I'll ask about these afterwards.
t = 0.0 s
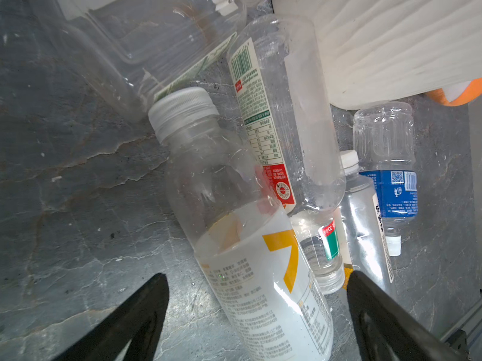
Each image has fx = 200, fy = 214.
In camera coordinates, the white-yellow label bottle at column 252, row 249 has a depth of 11.2 cm.
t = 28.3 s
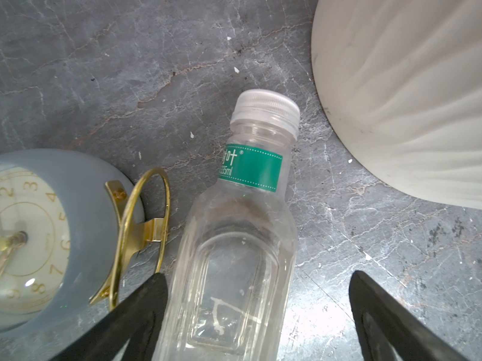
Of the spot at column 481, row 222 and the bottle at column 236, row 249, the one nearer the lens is the bottle at column 236, row 249.
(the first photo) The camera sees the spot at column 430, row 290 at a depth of 34.5 cm.
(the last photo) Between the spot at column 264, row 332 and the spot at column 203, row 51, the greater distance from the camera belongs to the spot at column 203, row 51.
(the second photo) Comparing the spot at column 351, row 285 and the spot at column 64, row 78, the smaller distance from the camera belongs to the spot at column 351, row 285.
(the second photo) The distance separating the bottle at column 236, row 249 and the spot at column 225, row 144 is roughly 8.0 cm.
